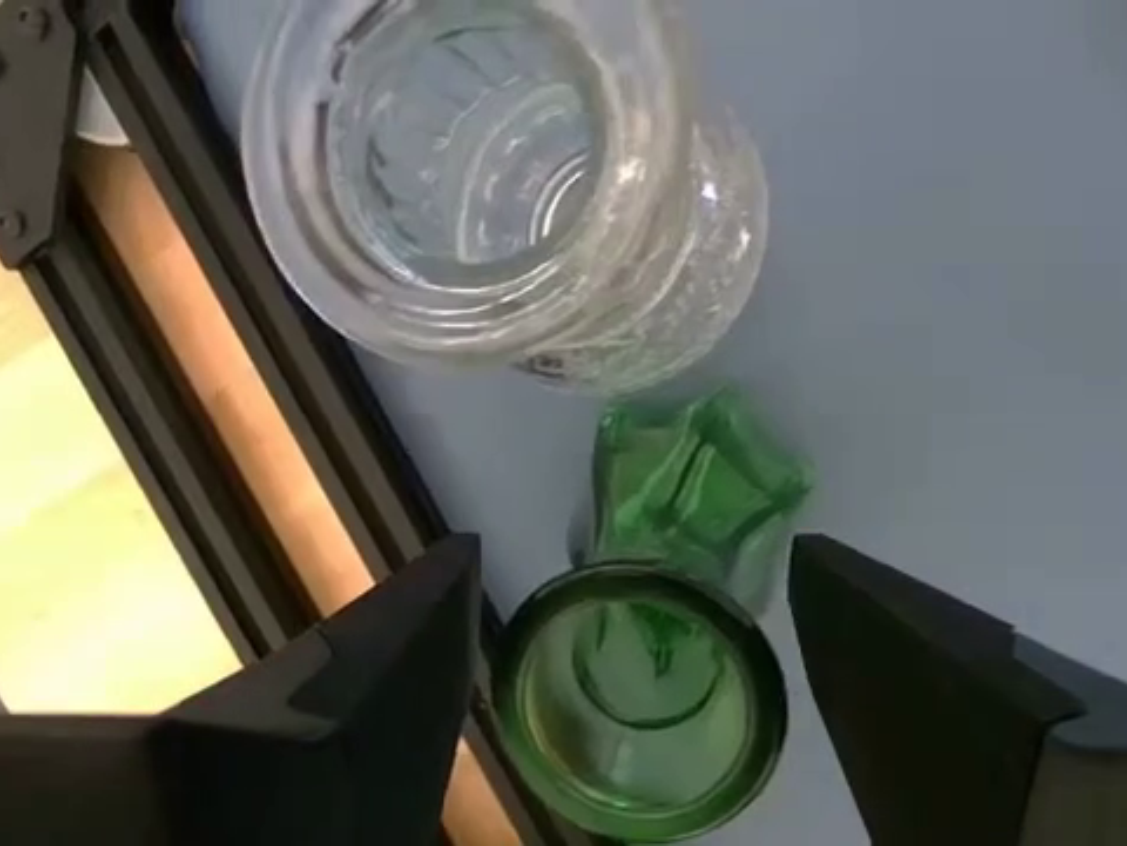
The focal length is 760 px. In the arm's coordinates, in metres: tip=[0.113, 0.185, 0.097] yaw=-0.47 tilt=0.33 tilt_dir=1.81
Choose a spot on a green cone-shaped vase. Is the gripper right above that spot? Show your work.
Green cone-shaped vase: at (644, 692)
Going straight down, the gripper lands at: (633, 563)
Offset right in the image ≈ 0.001 m
Offset up in the image ≈ -0.018 m
Image right, in the arm's axes = (cos(yaw), sin(yaw)) = (cos(-0.47), sin(-0.47)) = (0.892, -0.453)
Image up, in the arm's axes = (-sin(yaw), cos(yaw)) = (0.453, 0.892)
Move = offset right × image right + offset up × image up = 0.001 × (0.892, -0.453) + (-0.018) × (0.453, 0.892) = (-0.007, -0.017) m
Goal = tip + move = (0.113, 0.185) + (-0.007, -0.017) = (0.106, 0.168) m
Length of the move = √((-0.007)² + (-0.017)²) = 0.018 m
Lined up (within 0.02 m)? 0.018 < 0.02, so yes
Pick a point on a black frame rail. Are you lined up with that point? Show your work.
Black frame rail: at (301, 348)
Going straight down, the gripper lands at: (633, 563)
Offset right in the image ≈ -0.108 m
Offset up in the image ≈ 0.032 m
Image right, in the arm's axes = (cos(yaw), sin(yaw)) = (cos(-0.47), sin(-0.47)) = (0.892, -0.453)
Image up, in the arm's axes = (-sin(yaw), cos(yaw)) = (0.453, 0.892)
Move = offset right × image right + offset up × image up = -0.108 × (0.892, -0.453) + 0.032 × (0.453, 0.892) = (-0.082, 0.077) m
Goal = tip + move = (0.113, 0.185) + (-0.082, 0.077) = (0.031, 0.262) m
Length of the move = √((-0.082)² + 0.077²) = 0.112 m
Lined up (within 0.02 m)? 0.112 ≥ 0.02, so no
